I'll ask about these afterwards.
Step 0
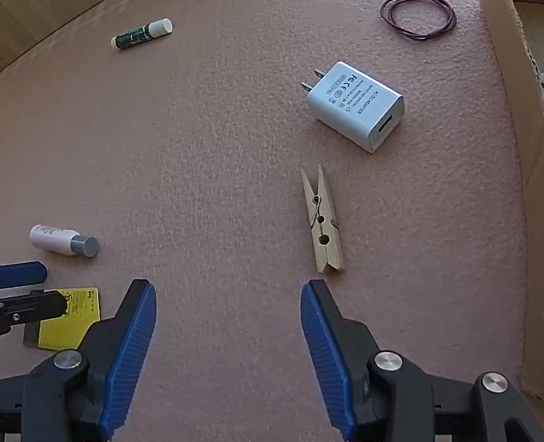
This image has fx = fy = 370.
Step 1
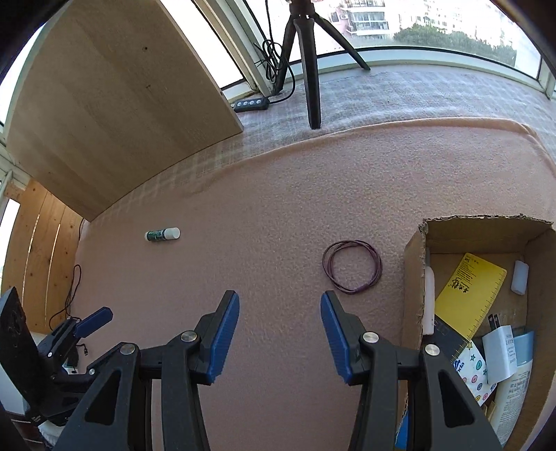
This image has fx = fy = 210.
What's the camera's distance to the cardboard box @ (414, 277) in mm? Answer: approximately 126mm
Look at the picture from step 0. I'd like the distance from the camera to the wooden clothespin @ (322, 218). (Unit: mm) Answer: approximately 196mm
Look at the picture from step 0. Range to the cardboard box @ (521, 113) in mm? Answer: approximately 155mm
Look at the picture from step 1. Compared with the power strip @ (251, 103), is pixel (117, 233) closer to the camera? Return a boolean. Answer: false
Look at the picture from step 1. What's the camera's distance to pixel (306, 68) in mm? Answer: approximately 201mm
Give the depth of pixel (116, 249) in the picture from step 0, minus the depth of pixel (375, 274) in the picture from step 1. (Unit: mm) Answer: 75mm
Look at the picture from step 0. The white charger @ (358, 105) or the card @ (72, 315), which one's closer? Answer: the white charger
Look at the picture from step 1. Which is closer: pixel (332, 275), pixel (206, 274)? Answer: pixel (332, 275)
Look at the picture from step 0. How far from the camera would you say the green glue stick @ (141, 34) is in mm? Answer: approximately 314mm
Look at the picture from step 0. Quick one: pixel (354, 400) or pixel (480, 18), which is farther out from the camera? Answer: pixel (480, 18)
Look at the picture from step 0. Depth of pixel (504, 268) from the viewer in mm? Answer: approximately 161mm
